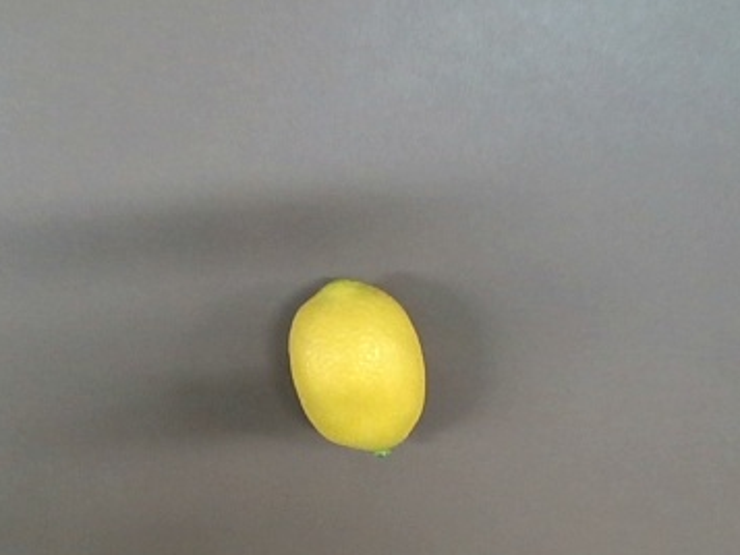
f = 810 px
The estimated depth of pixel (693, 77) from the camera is 39 cm.
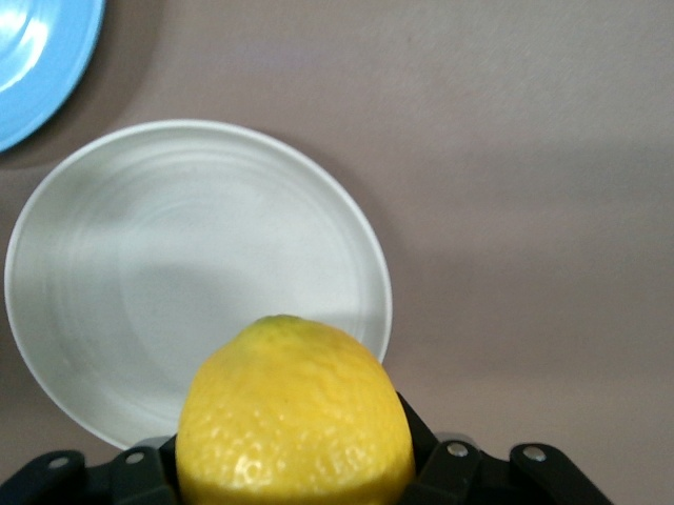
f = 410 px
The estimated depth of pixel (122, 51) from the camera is 20 cm.
